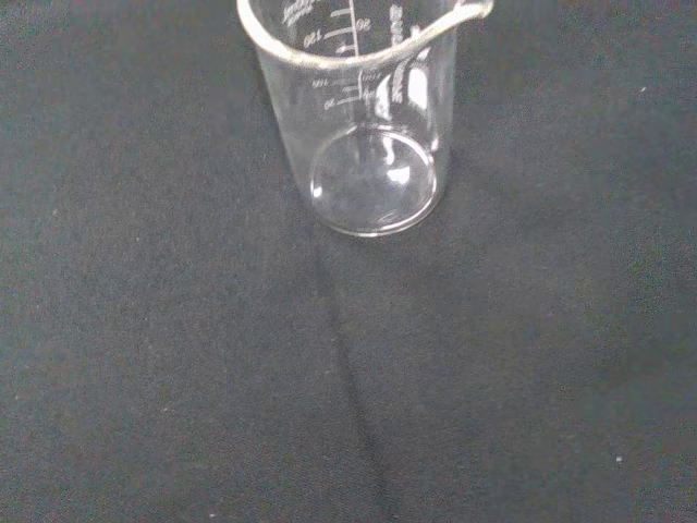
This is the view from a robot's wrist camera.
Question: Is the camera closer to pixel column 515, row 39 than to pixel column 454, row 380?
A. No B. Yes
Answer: A

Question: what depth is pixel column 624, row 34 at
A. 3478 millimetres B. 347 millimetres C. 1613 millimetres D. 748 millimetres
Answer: B

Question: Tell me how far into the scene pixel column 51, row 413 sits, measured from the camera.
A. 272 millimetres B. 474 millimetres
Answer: A

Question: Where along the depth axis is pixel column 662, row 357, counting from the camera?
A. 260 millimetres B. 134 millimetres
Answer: A

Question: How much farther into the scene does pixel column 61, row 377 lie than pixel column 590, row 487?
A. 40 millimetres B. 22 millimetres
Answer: A

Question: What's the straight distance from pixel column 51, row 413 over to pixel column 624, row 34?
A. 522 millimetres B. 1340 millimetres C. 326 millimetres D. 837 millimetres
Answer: C

